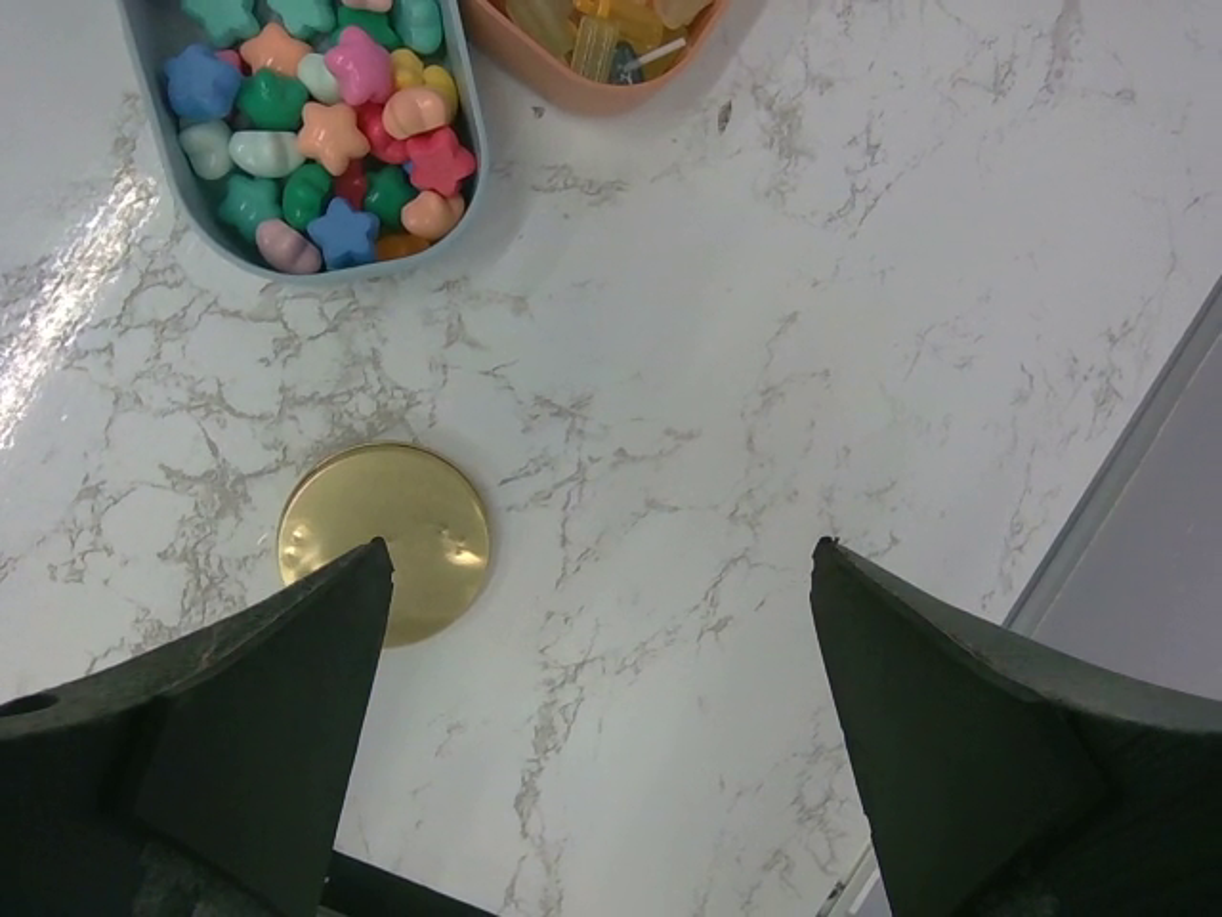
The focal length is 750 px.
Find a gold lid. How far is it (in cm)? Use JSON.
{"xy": [392, 491], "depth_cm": 29.7}
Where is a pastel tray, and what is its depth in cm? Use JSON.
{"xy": [159, 29], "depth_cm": 24.5}
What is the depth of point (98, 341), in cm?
27.1
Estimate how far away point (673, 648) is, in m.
0.351
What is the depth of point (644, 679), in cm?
35.0
